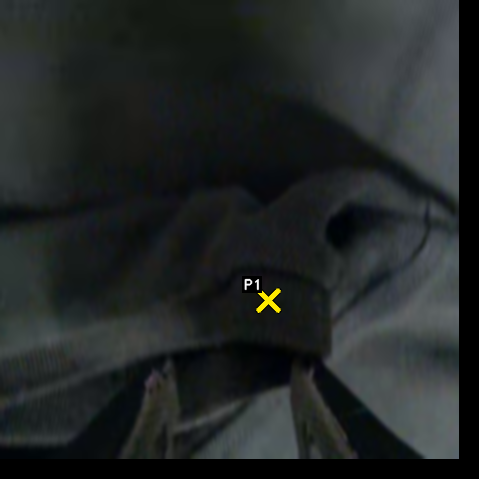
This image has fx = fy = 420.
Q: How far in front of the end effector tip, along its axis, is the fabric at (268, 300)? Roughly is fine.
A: Roughly 16mm ahead of the tips.
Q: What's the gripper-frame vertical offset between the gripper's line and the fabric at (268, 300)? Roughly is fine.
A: Offset is 10mm up.
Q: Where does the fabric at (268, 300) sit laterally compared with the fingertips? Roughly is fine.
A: 10mm right, roughly.
